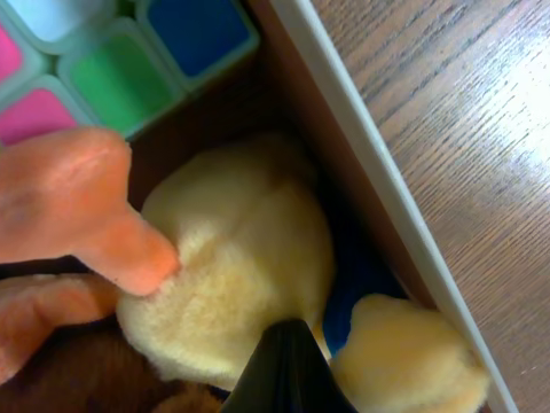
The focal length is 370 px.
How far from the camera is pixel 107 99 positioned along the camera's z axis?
7.6 cm

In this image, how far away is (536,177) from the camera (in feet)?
0.50

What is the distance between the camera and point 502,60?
0.14 m

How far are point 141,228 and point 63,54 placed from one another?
3.7cm

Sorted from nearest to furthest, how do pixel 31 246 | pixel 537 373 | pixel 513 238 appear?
pixel 31 246, pixel 513 238, pixel 537 373

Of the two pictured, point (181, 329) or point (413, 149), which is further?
point (413, 149)

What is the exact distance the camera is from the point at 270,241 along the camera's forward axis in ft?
0.32

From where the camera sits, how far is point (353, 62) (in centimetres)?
13.2

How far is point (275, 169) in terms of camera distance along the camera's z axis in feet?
0.36

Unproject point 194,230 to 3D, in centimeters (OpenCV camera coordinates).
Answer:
(-2.0, 0.6, 9.2)

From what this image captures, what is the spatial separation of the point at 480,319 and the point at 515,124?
3.55 inches

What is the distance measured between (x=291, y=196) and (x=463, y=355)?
56 mm

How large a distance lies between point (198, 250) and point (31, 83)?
0.05 metres

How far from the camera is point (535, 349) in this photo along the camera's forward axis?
0.585 feet

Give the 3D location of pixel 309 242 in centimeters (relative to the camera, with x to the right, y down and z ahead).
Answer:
(1.0, 1.0, 10.2)

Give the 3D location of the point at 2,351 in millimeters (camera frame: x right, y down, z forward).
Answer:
(-73, 39, 102)

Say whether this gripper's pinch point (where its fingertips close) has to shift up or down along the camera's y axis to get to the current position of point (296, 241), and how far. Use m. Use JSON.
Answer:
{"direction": "up", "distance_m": 0.025}

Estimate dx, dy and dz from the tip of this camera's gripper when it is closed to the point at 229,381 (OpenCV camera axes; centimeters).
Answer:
(-1.5, 1.2, 0.2)

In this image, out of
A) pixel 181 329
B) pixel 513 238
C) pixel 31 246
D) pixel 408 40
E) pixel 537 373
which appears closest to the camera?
pixel 31 246

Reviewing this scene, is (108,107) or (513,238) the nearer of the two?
(108,107)

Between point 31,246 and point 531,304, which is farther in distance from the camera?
point 531,304

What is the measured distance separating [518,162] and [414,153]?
4.6 centimetres

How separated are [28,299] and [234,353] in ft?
0.21

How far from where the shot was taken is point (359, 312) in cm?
8.8

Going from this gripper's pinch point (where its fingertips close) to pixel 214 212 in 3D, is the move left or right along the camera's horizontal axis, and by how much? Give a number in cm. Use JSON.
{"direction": "left", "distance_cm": 1.8}

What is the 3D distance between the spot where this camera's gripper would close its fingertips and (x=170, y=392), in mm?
38

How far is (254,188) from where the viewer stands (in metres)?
0.10
